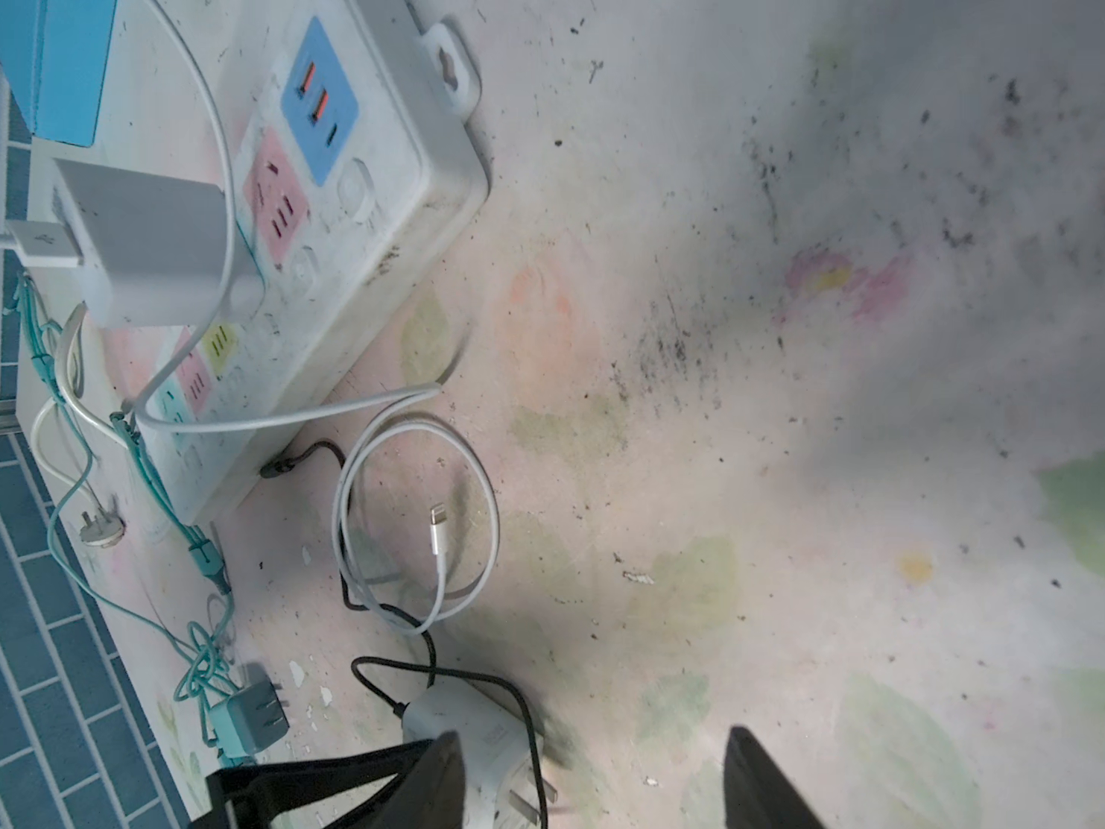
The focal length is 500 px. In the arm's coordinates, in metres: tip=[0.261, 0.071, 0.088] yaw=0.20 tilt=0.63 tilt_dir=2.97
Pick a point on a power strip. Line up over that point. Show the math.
Power strip: pixel (359, 172)
Going straight down, the gripper lands at: (725, 583)
Error right in the picture ≈ -0.118 m
Error up in the picture ≈ 0.118 m
Picture right, in the arm's axes = (cos(yaw), sin(yaw)) = (cos(0.20), sin(0.20)) = (0.980, 0.199)
Picture up, in the arm's axes = (-sin(yaw), cos(yaw)) = (-0.199, 0.980)
Move = error right × picture right + error up × picture up = -0.118 × (0.980, 0.199) + 0.118 × (-0.199, 0.980) = (-0.139, 0.092) m
Target = tip + move = (0.261, 0.071) + (-0.139, 0.092) = (0.122, 0.163) m
Distance to move = √((-0.139)² + 0.092²) = 0.167 m
Lined up before the move (within 0.02 m)? 0.167 ≥ 0.02, so no
